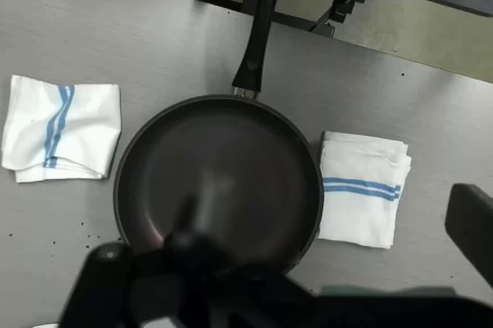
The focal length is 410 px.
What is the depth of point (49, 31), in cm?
61.4
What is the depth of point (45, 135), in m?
0.630
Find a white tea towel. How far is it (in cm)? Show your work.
Pixel: (63, 122)
Endpoints: (4, 127), (117, 138)
Size in the image = sqrt((117 - 4)^2 + (138 - 127)^2) = 114 px
True size ≈ 16.9 cm
Distance from the camera = focal length * true size / size in the image = 410 * 16.9 / 114 = 60.8 cm
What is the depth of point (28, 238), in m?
0.653
